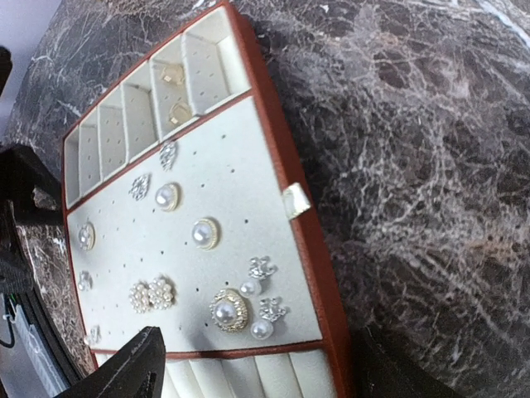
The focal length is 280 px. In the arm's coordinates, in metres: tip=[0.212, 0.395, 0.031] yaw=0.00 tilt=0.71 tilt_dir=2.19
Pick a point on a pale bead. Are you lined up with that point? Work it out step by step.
Pale bead: at (262, 329)
Spot straight below the gripper: (258, 343)
Error right in the picture: about 0.005 m
Error up in the picture: about 0.008 m
Picture right, in the arm's axes = (cos(yaw), sin(yaw)) = (cos(0.00), sin(0.00)) = (1.000, 0.000)
Picture up, in the arm's axes = (-sin(yaw), cos(yaw)) = (0.000, 1.000)
Move = error right * picture right + error up * picture up = 0.005 * (1.000, 0.000) + 0.008 * (0.000, 1.000) = (0.005, 0.008) m
Target = tip + move = (0.212, 0.395) + (0.005, 0.008) = (0.217, 0.403) m
Distance to move = sqrt(0.005^2 + 0.008^2) = 0.009 m
Lined up (within 0.02 m)? 0.009 < 0.02, so yes
